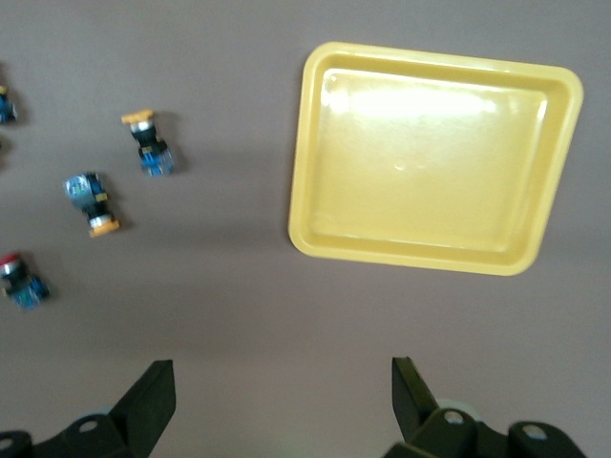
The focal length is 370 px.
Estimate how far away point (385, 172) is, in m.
0.487
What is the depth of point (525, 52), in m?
0.443
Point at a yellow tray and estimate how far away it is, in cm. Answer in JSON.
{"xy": [430, 262], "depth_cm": 49.7}
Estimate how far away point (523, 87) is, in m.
0.452
